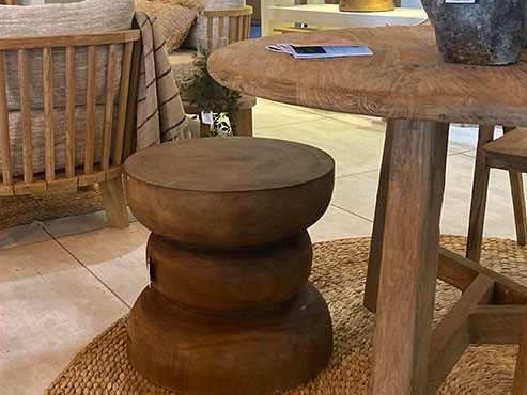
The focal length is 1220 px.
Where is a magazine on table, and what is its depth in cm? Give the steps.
Pixel: (321, 50)
Endpoints: (267, 49), (372, 51)
Apparent span = √((372 − 267)² + (51 − 49)²) = 105 px
True span ≈ 20.0 cm
Distance from the camera = focal length × true span / apparent span = 1220 × 20.0 / 105 = 232.4 cm
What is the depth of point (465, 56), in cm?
217.3
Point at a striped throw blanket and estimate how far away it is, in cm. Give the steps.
Pixel: (156, 90)
Endpoints: (144, 13), (163, 142)
Apparent span = √((163 − 144)² + (142 − 13)²) = 130 px
True span ≈ 41.1 cm
Distance from the camera = focal length × true span / apparent span = 1220 × 41.1 / 130 = 385.7 cm
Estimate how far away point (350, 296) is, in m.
3.209
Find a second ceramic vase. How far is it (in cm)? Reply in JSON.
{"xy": [482, 16], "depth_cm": 213.7}
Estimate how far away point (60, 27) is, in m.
3.526
